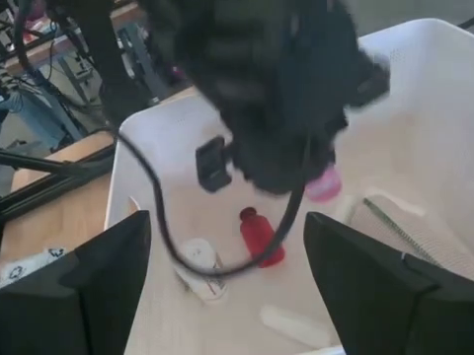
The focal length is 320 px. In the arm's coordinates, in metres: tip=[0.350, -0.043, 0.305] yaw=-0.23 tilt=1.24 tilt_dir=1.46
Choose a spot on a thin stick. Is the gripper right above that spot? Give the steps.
Thin stick: at (395, 228)
Where the gripper would land: below the picture
Offset right in the picture: about 0.145 m
Offset up in the picture: about 0.180 m
Picture right, in the arm's axes = (cos(yaw), sin(yaw)) = (cos(-0.23), sin(-0.23)) = (0.974, -0.228)
Picture up, in the arm's axes = (-sin(yaw), cos(yaw)) = (0.228, 0.974)
Move = offset right * picture right + offset up * picture up = 0.145 * (0.974, -0.228) + 0.180 * (0.228, 0.974) = (0.182, 0.142) m
Goal = tip + move = (0.350, -0.043) + (0.182, 0.142) = (0.532, 0.099) m
Length of the move = sqrt(0.182^2 + 0.142^2) = 0.231 m
Lined up (within 0.02 m)? 0.231 >= 0.02, so no
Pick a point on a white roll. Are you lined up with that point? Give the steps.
White roll: at (200, 261)
Where the gripper would land: below the picture
Offset right in the picture: about -0.084 m
Offset up in the picture: about 0.140 m
Picture right, in the arm's axes = (cos(yaw), sin(yaw)) = (cos(-0.23), sin(-0.23)) = (0.974, -0.228)
Picture up, in the arm's axes = (-sin(yaw), cos(yaw)) = (0.228, 0.974)
Move = offset right * picture right + offset up * picture up = -0.084 * (0.974, -0.228) + 0.140 * (0.228, 0.974) = (-0.050, 0.156) m
Goal = tip + move = (0.350, -0.043) + (-0.050, 0.156) = (0.300, 0.113) m
Length of the move = sqrt((-0.050)^2 + 0.156^2) = 0.164 m
Lined up (within 0.02 m)? 0.164 >= 0.02, so no
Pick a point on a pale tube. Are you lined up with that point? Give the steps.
Pale tube: at (289, 325)
Where the gripper would land: below the picture
Offset right in the picture: about -0.006 m
Offset up in the picture: about 0.091 m
Picture right, in the arm's axes = (cos(yaw), sin(yaw)) = (cos(-0.23), sin(-0.23)) = (0.974, -0.228)
Picture up, in the arm's axes = (-sin(yaw), cos(yaw)) = (0.228, 0.974)
Move = offset right * picture right + offset up * picture up = -0.006 * (0.974, -0.228) + 0.091 * (0.228, 0.974) = (0.015, 0.090) m
Goal = tip + move = (0.350, -0.043) + (0.015, 0.090) = (0.365, 0.047) m
Length of the move = sqrt(0.015^2 + 0.090^2) = 0.091 m
Lined up (within 0.02 m)? 0.091 >= 0.02, so no
